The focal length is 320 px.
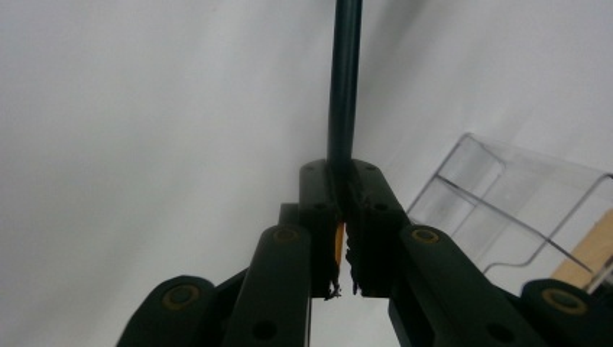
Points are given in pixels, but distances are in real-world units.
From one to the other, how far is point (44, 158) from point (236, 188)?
0.12 meters

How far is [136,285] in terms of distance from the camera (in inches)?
9.04

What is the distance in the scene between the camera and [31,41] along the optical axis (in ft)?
0.55

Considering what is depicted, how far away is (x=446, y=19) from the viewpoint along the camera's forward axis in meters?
0.21

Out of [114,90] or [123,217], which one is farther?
[123,217]

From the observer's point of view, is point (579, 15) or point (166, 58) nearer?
point (166, 58)

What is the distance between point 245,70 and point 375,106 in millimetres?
93

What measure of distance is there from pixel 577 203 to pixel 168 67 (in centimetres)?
23.5

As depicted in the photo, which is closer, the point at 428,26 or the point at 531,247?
the point at 531,247

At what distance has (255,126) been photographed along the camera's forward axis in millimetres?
210

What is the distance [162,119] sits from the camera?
196 millimetres

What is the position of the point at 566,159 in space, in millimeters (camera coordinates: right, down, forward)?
(234, -12, 280)

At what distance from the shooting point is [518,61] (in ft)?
0.78

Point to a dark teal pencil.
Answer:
[344, 80]

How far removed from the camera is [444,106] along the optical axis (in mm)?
236

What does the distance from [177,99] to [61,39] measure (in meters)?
0.07

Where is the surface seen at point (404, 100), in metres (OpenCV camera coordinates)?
(0.071, -0.053, 0.227)

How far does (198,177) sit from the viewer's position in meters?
0.21
